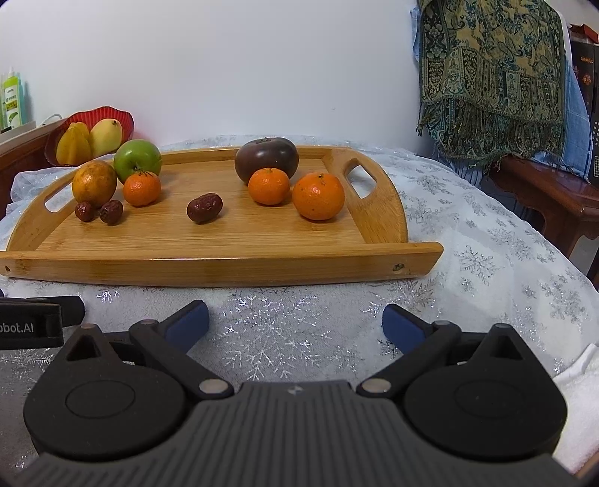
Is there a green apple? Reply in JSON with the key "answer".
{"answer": "yes"}
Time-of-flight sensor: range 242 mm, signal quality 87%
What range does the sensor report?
242 mm
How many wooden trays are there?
There is one wooden tray.
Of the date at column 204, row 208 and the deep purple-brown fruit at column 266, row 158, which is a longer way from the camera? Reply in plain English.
Probably the deep purple-brown fruit.
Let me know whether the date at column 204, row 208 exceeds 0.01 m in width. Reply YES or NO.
YES
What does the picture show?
A robot gripper faces a table with a silvery-white snowflake-patterned cloth, where a wooden tray holds various fruits, with a red bowl of fruit behind it and a fringed patterned cloth draped at the right.
